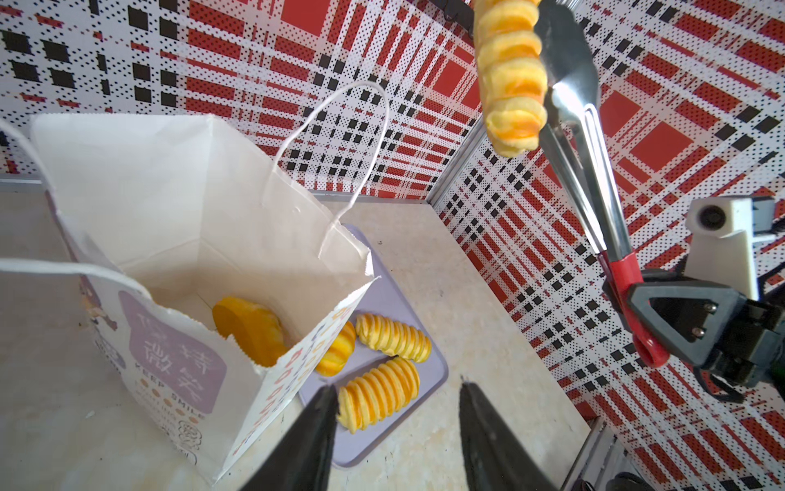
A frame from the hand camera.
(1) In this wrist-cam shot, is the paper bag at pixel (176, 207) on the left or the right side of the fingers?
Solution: For the paper bag at pixel (176, 207), it's left.
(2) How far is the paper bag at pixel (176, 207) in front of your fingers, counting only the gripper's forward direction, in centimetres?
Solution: Roughly 21.3 centimetres ahead of the tips.
